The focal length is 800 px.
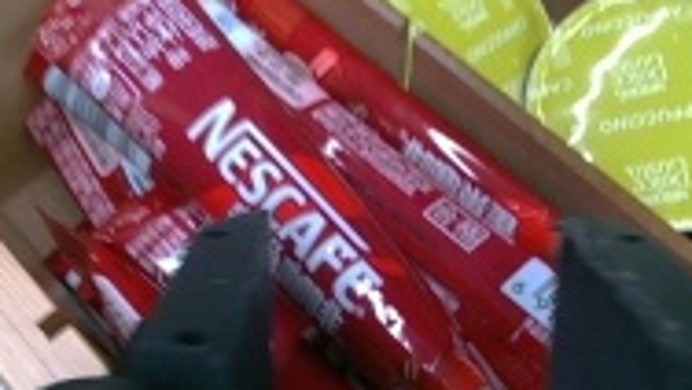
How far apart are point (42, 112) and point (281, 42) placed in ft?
0.20

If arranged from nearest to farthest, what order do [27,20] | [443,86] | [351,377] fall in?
[351,377] → [443,86] → [27,20]

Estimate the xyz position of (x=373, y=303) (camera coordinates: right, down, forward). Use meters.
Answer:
(0.004, 0.014, 0.100)

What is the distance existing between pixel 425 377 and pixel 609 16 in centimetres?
10.1

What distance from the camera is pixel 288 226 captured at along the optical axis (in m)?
0.11

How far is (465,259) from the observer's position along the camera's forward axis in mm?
117

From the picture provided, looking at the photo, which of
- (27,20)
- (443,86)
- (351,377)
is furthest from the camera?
(27,20)

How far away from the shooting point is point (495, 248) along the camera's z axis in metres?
0.12

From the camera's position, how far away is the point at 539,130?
12.2 cm

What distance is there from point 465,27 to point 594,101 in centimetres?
3.1

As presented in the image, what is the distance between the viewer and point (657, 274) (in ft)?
0.26

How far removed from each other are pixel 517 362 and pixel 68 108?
105mm

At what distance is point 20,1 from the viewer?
15.6cm

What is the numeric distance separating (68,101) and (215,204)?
2.40 inches

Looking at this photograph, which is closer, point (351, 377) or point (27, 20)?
point (351, 377)

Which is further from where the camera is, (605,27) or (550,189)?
(605,27)

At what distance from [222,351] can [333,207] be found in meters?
0.04

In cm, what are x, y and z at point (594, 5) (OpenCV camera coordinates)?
(5.2, -3.9, 16.8)

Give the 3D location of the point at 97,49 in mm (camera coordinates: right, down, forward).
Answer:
(-40, -24, 131)

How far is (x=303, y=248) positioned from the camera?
0.10 metres

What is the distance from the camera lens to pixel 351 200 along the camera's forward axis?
11.0 centimetres

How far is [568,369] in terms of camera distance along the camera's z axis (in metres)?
0.09
